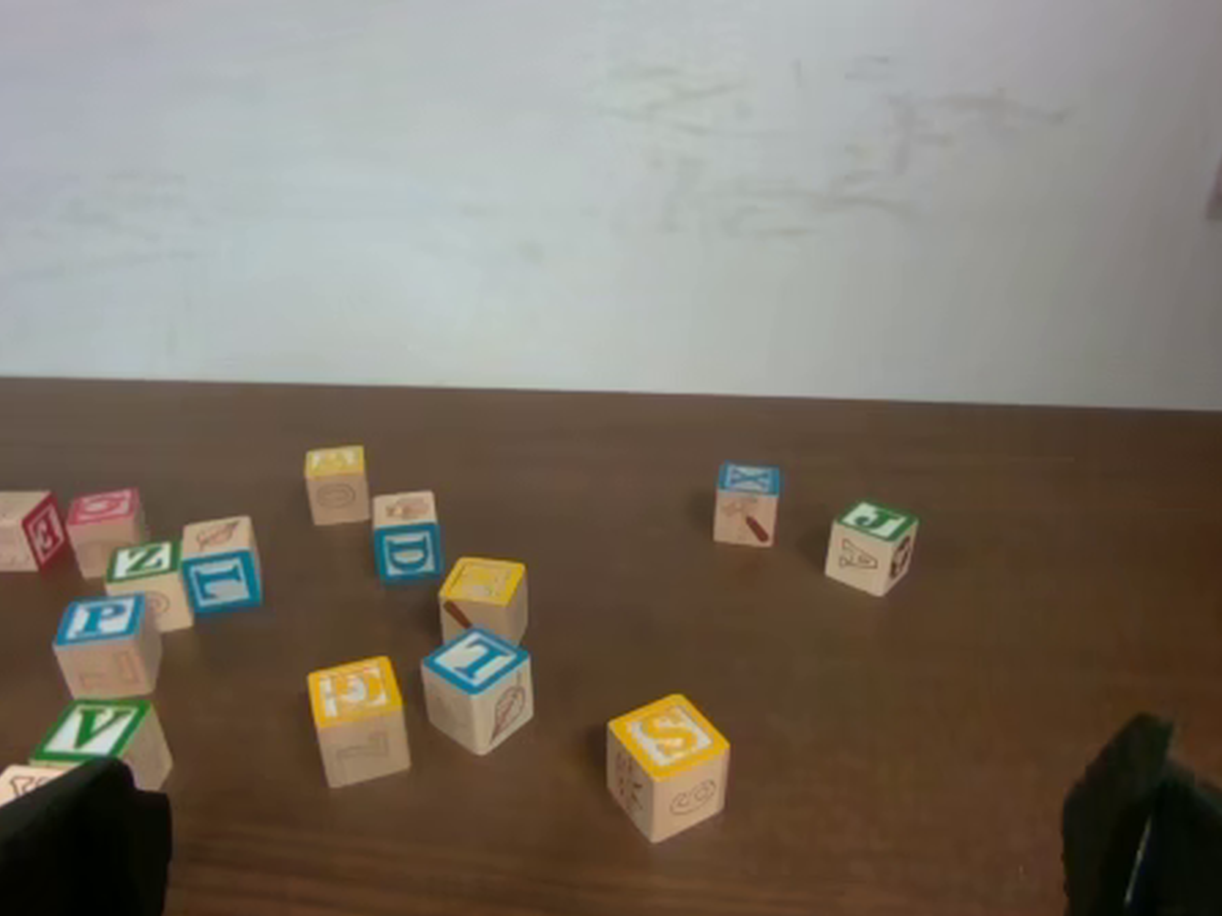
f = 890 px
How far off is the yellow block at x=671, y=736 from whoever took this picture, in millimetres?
Its depth is about 301 mm.

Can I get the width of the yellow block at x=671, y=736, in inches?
Around 1.1 in, I'd say.

